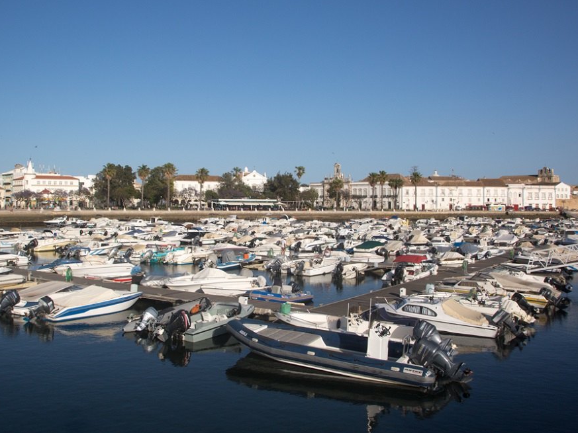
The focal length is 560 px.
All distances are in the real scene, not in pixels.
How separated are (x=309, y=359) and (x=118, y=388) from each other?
690 cm

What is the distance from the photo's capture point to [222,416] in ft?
58.4

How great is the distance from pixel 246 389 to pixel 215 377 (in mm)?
1661

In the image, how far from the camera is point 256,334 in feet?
72.2

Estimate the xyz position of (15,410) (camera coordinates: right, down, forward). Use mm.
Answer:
(-8796, 6270, 17662)

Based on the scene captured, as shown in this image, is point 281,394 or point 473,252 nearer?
point 281,394

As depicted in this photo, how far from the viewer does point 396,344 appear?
21378 mm

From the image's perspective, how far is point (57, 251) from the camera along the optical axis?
200 feet

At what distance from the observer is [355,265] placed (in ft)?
153

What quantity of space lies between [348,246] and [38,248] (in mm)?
34179

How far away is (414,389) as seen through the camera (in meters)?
19.6

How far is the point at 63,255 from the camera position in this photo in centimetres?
5572

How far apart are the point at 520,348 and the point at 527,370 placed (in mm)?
3025

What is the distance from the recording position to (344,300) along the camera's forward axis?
30.1 m

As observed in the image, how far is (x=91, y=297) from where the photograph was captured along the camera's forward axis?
2895cm

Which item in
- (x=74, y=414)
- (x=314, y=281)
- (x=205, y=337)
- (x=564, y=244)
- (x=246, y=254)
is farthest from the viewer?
(x=564, y=244)

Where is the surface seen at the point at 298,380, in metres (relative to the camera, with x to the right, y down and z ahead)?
(0.35, 6.08, 20.99)

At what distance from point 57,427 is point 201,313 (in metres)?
9.82

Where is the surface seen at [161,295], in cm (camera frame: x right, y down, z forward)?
(-751, 467, 3256)

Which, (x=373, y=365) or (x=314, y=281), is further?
(x=314, y=281)

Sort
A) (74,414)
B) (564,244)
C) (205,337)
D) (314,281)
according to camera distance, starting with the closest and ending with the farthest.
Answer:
1. (74,414)
2. (205,337)
3. (314,281)
4. (564,244)

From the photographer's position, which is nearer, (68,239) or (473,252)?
(473,252)

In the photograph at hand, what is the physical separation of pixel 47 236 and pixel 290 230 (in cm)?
3046
